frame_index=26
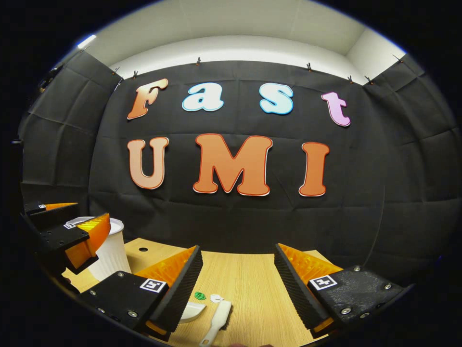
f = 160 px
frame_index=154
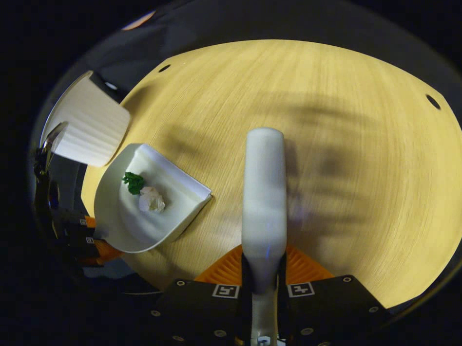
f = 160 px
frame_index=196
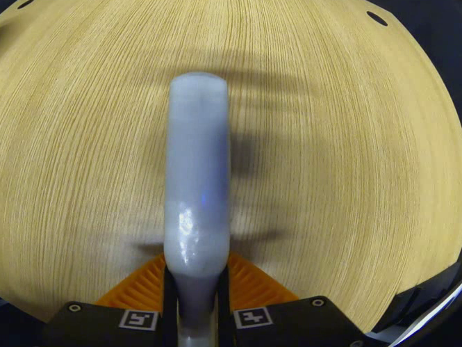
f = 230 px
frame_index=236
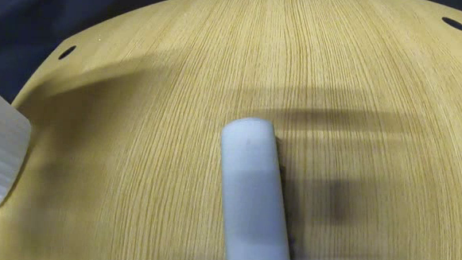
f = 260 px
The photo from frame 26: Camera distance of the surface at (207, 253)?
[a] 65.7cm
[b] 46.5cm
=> a
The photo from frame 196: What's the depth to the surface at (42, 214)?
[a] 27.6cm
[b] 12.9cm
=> b
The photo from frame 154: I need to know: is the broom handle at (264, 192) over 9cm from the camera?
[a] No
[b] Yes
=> b
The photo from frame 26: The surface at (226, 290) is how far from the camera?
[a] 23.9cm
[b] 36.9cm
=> b
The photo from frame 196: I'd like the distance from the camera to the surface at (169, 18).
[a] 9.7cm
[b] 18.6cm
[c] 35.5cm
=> b
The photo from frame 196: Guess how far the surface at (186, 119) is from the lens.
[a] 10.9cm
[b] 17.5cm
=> a
